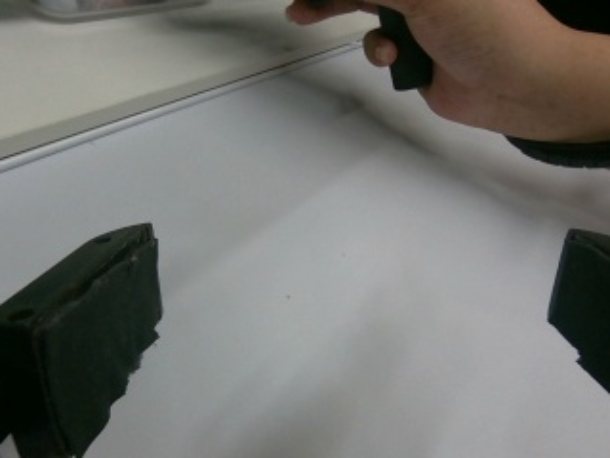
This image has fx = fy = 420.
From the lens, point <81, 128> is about 18.5 cm away.
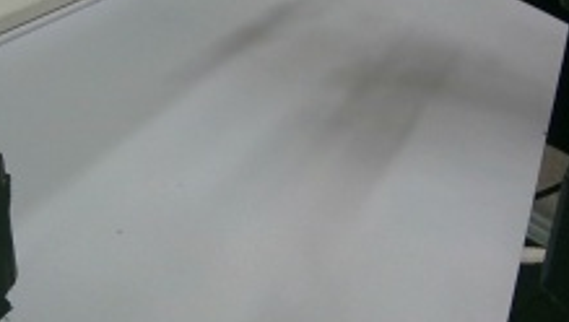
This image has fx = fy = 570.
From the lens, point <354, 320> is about 21.4 cm away.
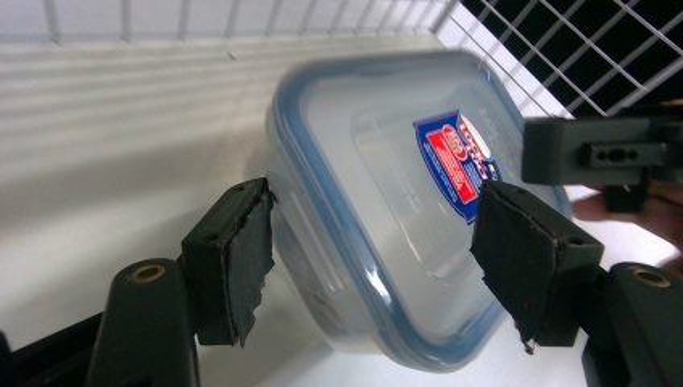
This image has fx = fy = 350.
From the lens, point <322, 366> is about 13.4 cm away.
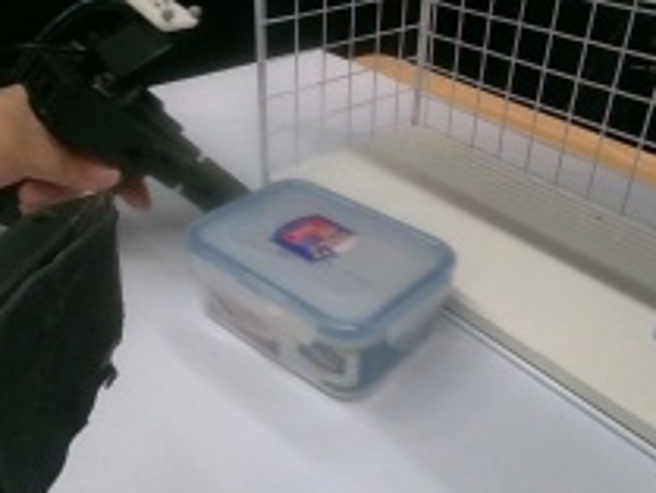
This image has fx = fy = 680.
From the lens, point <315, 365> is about 31.9 cm away.
